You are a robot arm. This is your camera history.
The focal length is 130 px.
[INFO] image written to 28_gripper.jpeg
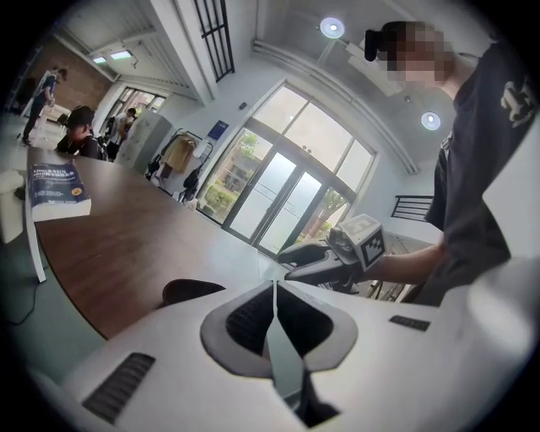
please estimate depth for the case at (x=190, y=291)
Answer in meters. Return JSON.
{"result_m": 0.25}
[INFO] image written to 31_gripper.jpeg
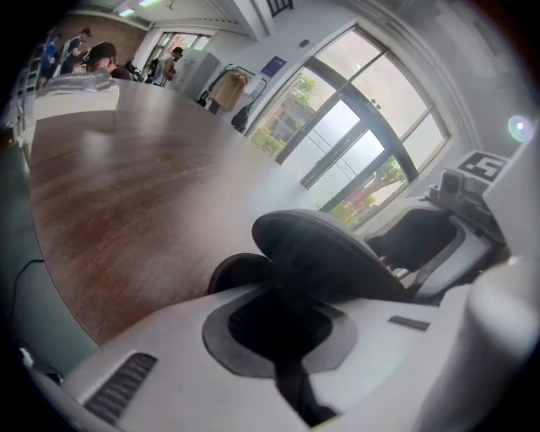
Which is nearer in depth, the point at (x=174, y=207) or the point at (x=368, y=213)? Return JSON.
{"result": "point at (x=174, y=207)"}
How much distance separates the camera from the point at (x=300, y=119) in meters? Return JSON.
{"result_m": 2.22}
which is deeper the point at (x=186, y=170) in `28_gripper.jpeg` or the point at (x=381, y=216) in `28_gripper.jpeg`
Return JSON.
{"result": "point at (x=381, y=216) in `28_gripper.jpeg`"}
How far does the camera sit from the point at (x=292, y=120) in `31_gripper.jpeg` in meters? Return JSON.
{"result_m": 2.26}
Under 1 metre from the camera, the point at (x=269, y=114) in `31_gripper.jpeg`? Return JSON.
{"result": false}
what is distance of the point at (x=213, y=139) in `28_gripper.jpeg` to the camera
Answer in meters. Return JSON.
{"result_m": 2.42}
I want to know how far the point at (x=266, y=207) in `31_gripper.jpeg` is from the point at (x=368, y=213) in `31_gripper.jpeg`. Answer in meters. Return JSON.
{"result_m": 3.41}
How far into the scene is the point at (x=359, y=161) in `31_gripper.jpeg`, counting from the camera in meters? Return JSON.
{"result_m": 2.29}
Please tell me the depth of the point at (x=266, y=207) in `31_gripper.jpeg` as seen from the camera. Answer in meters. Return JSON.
{"result_m": 0.23}
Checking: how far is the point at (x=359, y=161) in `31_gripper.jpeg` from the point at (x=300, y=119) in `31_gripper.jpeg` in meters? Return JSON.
{"result_m": 1.53}
